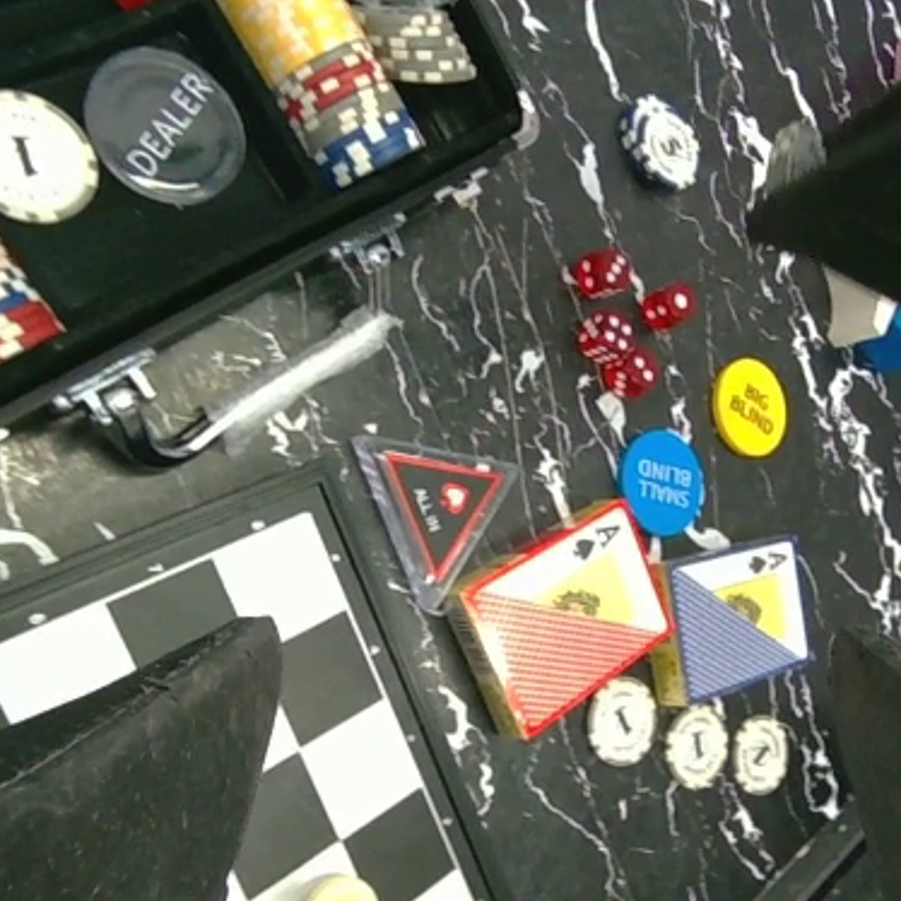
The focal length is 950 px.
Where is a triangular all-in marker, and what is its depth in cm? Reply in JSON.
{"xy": [434, 497], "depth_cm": 36.6}
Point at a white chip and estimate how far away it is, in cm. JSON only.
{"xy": [622, 714], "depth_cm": 42.4}
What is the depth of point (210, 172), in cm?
31.9
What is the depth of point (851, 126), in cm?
34.8
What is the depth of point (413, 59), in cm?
33.6
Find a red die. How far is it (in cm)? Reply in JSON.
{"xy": [601, 271], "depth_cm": 41.7}
